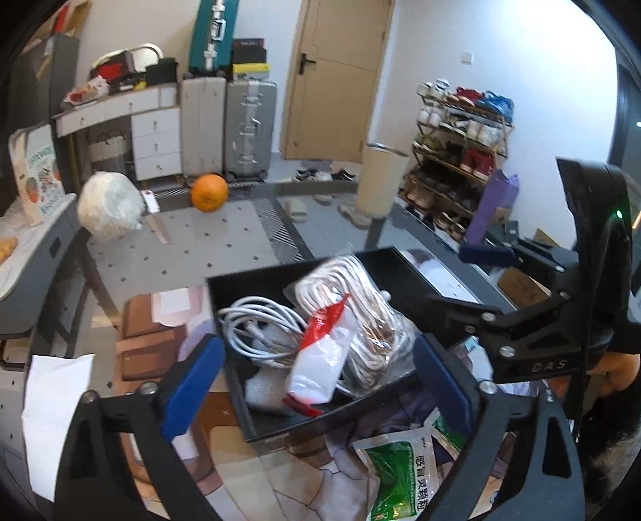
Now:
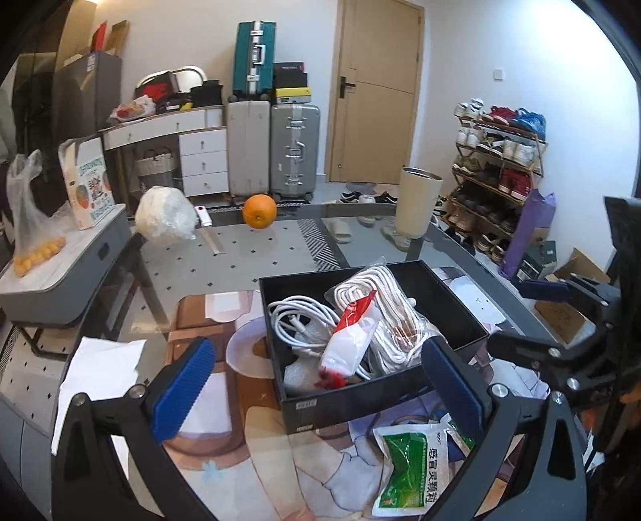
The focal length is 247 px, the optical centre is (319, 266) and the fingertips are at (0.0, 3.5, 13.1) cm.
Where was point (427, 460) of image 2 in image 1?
[414, 468]
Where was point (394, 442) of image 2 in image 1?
[377, 454]
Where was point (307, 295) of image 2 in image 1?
[264, 295]
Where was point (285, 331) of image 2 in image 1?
[241, 340]
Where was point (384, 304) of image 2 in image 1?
[355, 302]
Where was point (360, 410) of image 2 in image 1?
[337, 422]
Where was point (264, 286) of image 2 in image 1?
[212, 288]
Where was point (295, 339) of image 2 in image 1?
[254, 349]
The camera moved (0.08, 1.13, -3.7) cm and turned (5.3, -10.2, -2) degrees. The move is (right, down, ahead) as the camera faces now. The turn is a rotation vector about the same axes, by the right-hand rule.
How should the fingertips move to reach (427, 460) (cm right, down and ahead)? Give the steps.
Same point in image 1: (414, 468)
Lens distortion: too large to triangulate
Estimated depth ~ 13.6 cm
Right of the camera ~ 8.6 cm
Down from the camera ~ 15.4 cm
Offset = (right, down, depth) - fingertips = (8.6, 15.4, 13.6) - (0.0, 3.5, 13.1) = (8.6, 11.9, 0.5) cm
Would closing now pinch that exact spot? no
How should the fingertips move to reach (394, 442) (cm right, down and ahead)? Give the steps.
Same point in image 1: (377, 454)
Lens distortion: too large to triangulate
Estimated depth ~ 15.0 cm
Right of the camera ~ 5.9 cm
Down from the camera ~ 13.7 cm
Offset = (right, down, depth) - fingertips = (5.9, 13.7, 15.0) - (0.0, 3.5, 13.1) = (5.9, 10.2, 1.9) cm
Would closing now pinch that exact spot? no
